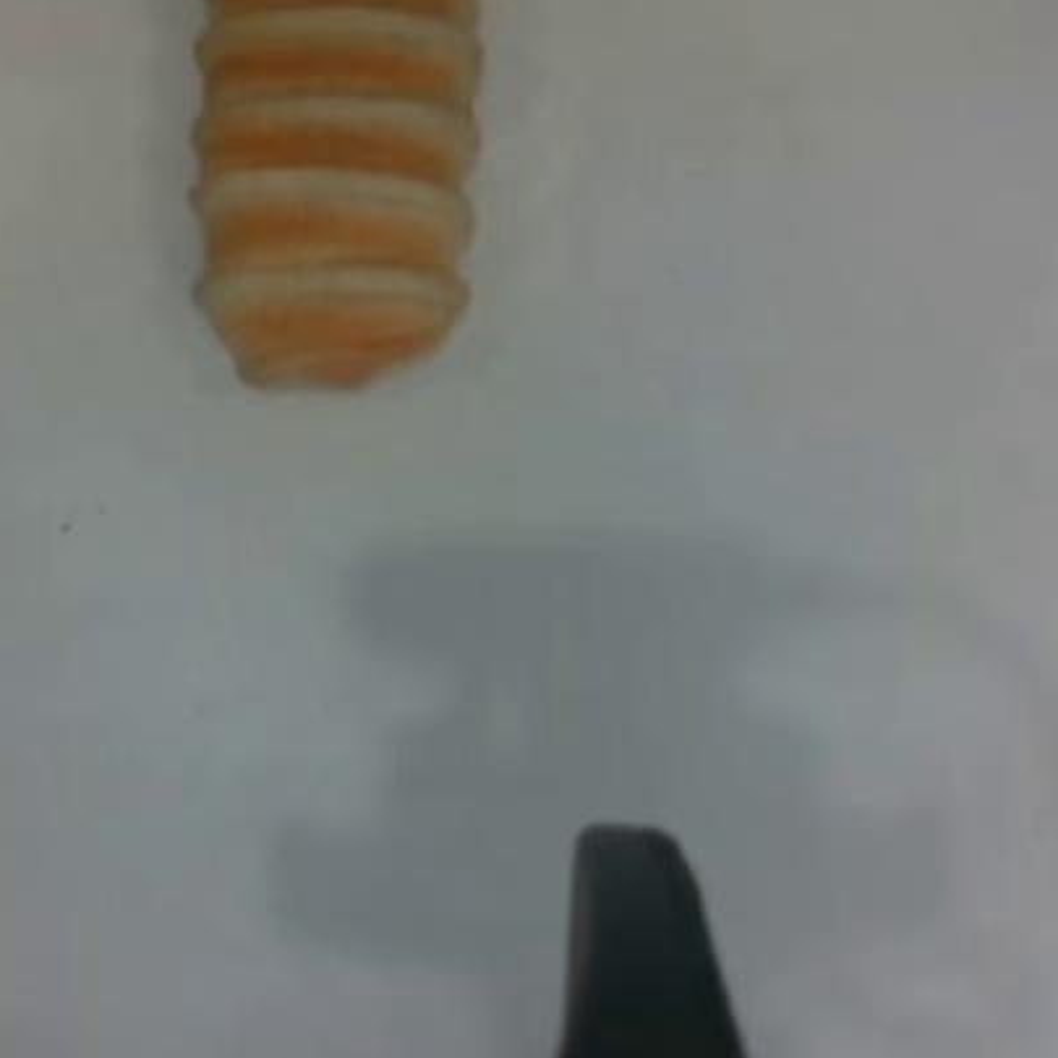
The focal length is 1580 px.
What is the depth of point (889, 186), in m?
0.385
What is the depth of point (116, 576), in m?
0.373
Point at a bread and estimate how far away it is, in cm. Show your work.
Position in the image: (335, 137)
Edges: (196, 142), (475, 151)
Size in pixels = √((475 − 196)² + (151 − 142)²) = 279 px
Real size ≈ 6.2 cm
Depth = focal length × real size / size in pixels = 1580 × 6.2 / 279 = 35.1 cm
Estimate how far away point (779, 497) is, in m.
0.380
